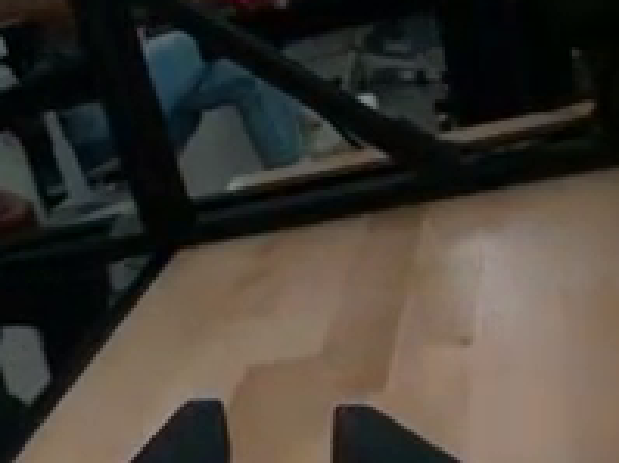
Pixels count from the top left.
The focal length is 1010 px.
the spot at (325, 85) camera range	0.747 metres
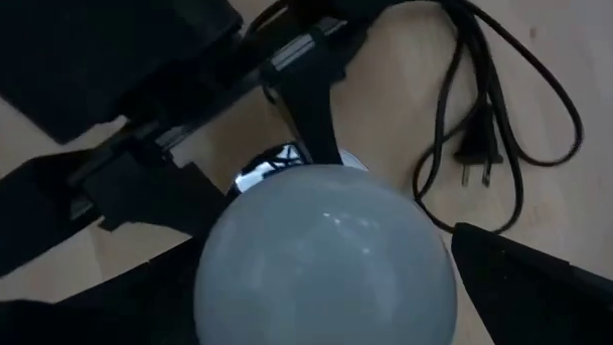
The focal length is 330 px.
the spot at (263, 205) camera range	0.078 metres
